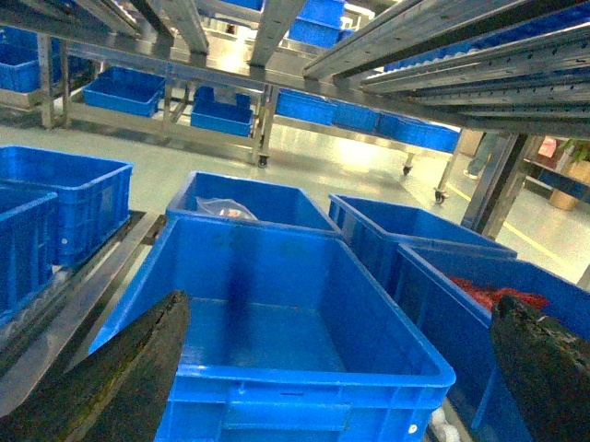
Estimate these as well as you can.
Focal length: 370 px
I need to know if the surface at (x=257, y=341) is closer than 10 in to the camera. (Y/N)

N

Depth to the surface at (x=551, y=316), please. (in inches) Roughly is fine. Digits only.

31

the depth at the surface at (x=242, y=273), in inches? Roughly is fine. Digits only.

28

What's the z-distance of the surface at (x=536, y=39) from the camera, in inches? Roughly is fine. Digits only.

17

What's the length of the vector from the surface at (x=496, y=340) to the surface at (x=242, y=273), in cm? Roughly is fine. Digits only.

64

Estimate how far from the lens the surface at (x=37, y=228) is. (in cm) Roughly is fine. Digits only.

62

